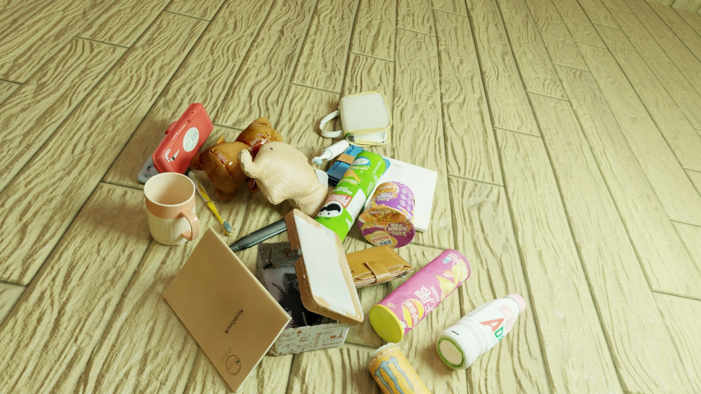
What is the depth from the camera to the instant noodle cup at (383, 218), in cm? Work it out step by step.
Edge pixels: (391, 181), (391, 247)
Physical span across the view ≈ 13.0 cm
Span in pixels = 247 - 181 = 66 px
Focal length ≈ 500 px
Distance = focal length · physical span / span in pixels = 500 · 13.0 / 66 = 98.5 cm
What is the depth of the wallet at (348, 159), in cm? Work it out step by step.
Edge pixels: (328, 182), (390, 162)
Physical span across the view ≈ 14.4 cm
Span in pixels = √((390 - 328)² + (182 - 162)²) = 65 px
Distance = focal length · physical span / span in pixels = 500 · 14.4 / 65 = 110.8 cm
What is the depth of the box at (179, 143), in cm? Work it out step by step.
Edge pixels: (197, 103), (144, 183)
Physical span across the view ≈ 20.0 cm
Span in pixels = √((197 - 144)² + (183 - 103)²) = 96 px
Distance = focal length · physical span / span in pixels = 500 · 20.0 / 96 = 104.2 cm
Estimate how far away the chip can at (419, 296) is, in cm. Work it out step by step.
Edge pixels: (376, 333), (461, 254)
Physical span across the view ≈ 20.5 cm
Span in pixels = √((461 - 376)² + (333 - 254)²) = 116 px
Distance = focal length · physical span / span in pixels = 500 · 20.5 / 116 = 88.4 cm
